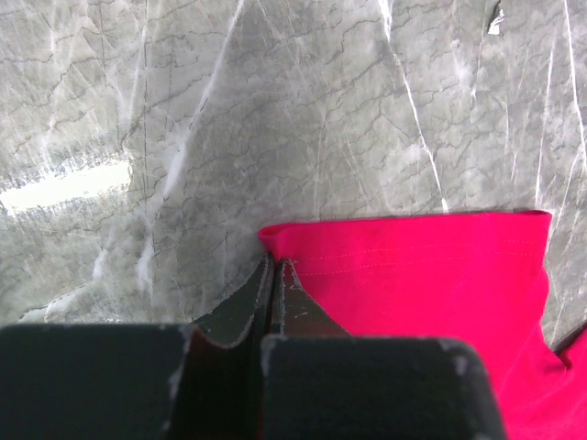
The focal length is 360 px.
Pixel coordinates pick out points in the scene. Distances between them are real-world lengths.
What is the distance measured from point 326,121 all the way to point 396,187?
46 millimetres

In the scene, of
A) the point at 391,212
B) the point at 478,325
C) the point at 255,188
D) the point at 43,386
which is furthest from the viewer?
the point at 478,325

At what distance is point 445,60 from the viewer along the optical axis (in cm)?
16.1

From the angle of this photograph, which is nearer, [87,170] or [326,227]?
[87,170]

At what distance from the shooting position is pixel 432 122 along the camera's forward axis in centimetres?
16.5

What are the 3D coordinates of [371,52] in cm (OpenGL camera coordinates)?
(3.3, 7.1, -14.9)

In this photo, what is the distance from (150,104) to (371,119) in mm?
90

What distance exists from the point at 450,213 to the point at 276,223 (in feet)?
0.298

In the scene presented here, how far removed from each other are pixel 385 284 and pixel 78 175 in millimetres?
136

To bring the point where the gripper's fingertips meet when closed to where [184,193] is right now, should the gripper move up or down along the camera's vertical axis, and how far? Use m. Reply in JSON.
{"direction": "up", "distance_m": 0.029}

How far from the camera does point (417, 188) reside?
0.558 ft

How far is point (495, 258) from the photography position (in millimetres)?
186

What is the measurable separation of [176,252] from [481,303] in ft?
0.512

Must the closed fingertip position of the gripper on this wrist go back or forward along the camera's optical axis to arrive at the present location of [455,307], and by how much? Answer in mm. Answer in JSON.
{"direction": "forward", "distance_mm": 35}

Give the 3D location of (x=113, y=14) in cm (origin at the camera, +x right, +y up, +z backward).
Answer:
(-5.9, 6.9, -11.8)

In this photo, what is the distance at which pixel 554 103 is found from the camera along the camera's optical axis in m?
0.187

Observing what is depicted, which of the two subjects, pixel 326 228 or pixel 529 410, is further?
pixel 529 410

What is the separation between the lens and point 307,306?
92 mm

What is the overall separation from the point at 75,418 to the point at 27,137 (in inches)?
4.76

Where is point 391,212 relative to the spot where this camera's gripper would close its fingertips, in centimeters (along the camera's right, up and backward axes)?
(5.2, 2.2, -1.9)

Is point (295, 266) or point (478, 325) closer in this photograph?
point (295, 266)

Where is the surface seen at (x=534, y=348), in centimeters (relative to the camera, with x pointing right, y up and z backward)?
(14.2, -7.4, -20.9)

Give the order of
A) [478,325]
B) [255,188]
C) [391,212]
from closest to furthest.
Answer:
[255,188]
[391,212]
[478,325]

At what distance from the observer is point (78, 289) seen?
13.2 centimetres

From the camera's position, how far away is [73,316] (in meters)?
0.133

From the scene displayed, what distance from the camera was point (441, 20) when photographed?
0.514 feet

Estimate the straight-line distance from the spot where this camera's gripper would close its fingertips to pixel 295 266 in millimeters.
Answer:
10
